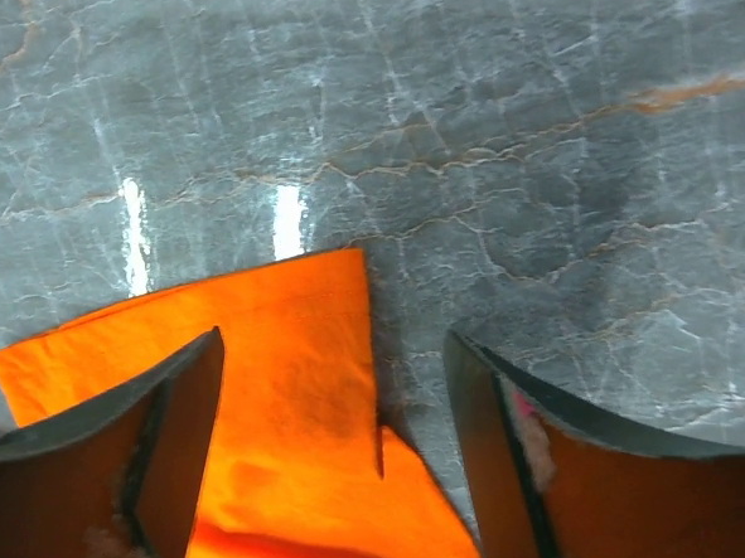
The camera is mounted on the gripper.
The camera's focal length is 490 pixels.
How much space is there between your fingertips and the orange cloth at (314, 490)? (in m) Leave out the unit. 0.07
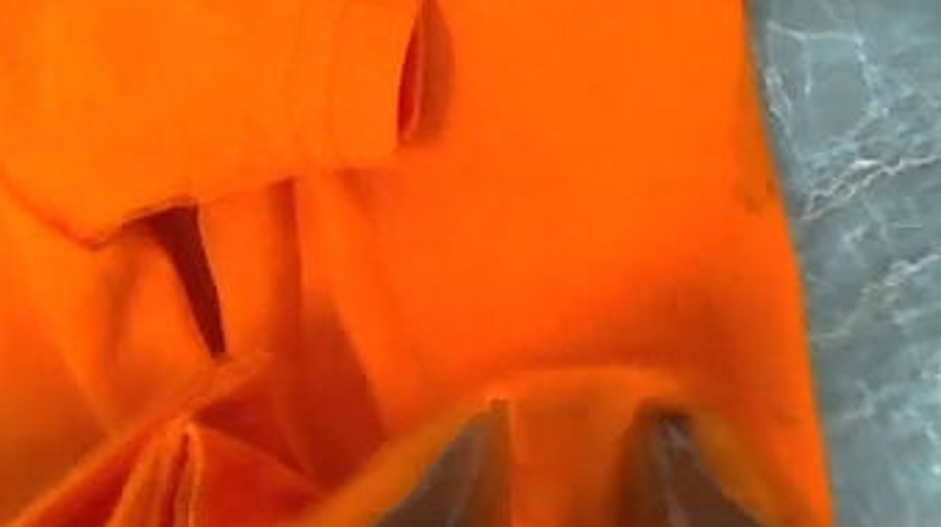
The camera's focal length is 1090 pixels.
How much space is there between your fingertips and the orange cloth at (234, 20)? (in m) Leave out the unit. 0.10
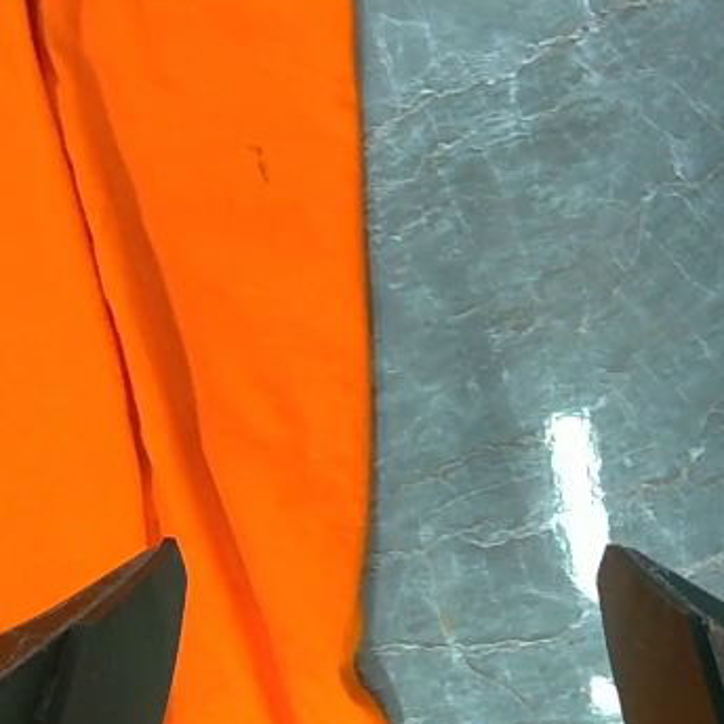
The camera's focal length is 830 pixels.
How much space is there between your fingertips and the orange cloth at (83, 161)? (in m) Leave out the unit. 0.21
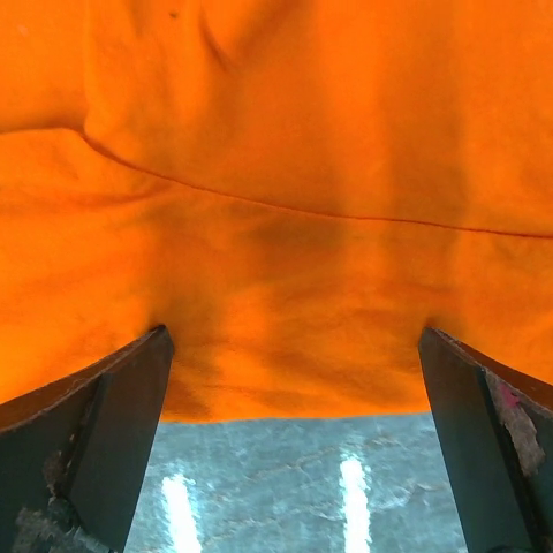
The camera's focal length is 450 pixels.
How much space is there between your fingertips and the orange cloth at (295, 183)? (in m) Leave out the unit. 0.05
